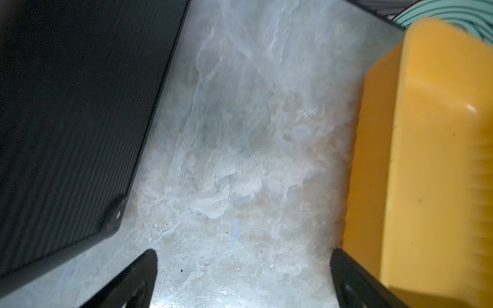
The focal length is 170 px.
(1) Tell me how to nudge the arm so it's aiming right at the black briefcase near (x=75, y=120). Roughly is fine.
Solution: Shift it 9 cm left and 6 cm up.
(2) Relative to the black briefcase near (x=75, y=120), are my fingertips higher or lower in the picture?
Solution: The fingertips are lower in the picture.
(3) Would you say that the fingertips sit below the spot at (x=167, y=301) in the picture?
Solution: No.
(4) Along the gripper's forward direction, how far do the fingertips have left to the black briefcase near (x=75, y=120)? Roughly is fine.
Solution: 3 cm or so.
